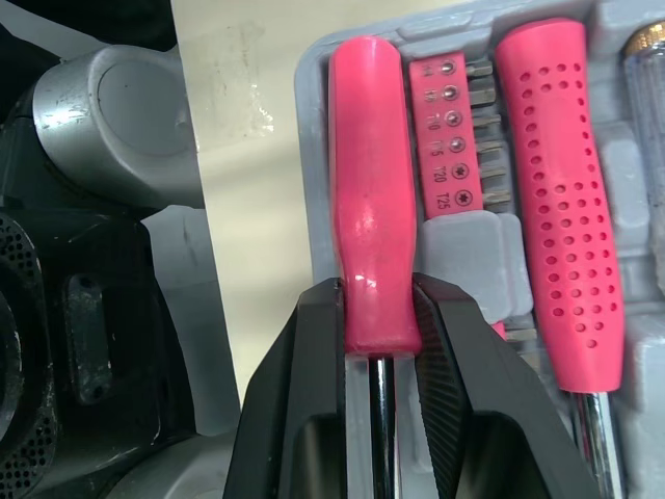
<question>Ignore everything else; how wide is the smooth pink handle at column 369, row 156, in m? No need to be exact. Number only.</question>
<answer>0.02</answer>
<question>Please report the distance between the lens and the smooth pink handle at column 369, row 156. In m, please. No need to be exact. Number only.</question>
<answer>0.10</answer>
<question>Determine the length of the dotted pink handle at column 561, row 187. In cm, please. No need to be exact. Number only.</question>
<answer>10</answer>
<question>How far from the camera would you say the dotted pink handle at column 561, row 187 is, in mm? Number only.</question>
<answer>111</answer>
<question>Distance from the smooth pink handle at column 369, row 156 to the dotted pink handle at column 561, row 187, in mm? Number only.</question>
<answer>55</answer>
